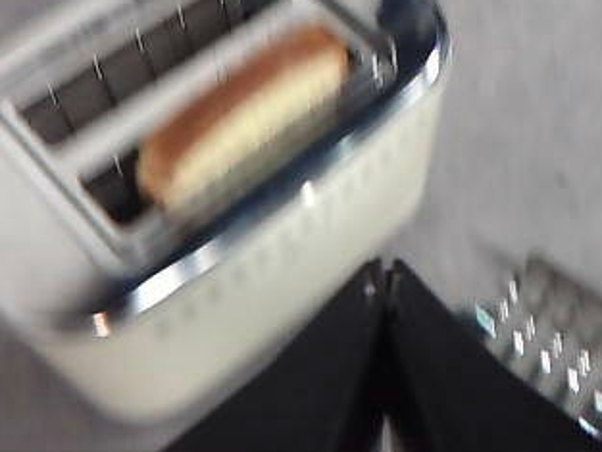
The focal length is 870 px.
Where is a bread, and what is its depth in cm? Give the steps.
Position in the image: (299, 72)
Opposite edges: (139, 190), (340, 41)
Span in pixels = √((340 - 139)² + (190 - 41)²) = 250 px
Physical span ≈ 11.6 cm
Depth = focal length × physical span / span in pixels = 870 × 11.6 / 250 = 40.4 cm
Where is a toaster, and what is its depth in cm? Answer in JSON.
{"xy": [152, 304], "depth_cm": 35.5}
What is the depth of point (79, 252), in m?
0.358
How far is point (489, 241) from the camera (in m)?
0.571
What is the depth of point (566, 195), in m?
0.592
